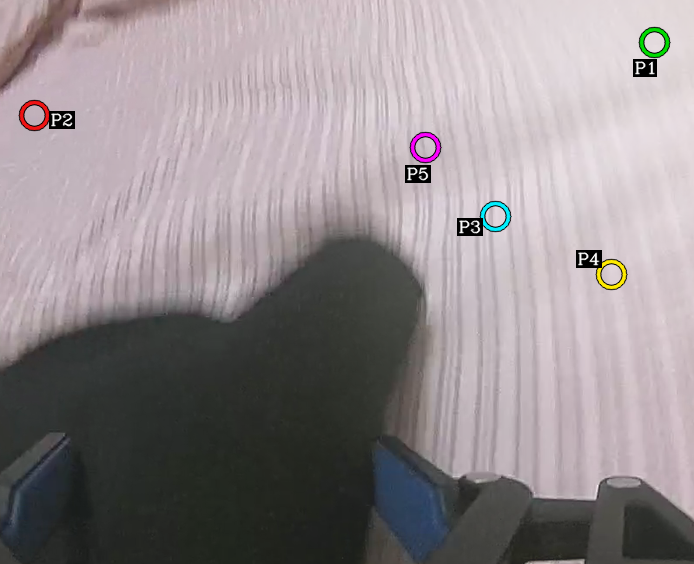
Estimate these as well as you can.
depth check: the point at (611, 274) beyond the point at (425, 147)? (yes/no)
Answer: no
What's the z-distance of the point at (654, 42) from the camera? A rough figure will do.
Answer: ~27 centimetres
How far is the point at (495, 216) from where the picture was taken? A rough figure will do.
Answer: ~24 centimetres
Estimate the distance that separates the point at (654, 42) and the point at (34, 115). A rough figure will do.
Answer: ~61 centimetres
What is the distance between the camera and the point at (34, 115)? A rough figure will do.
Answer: ~63 centimetres
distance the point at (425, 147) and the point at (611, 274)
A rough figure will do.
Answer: ~11 centimetres
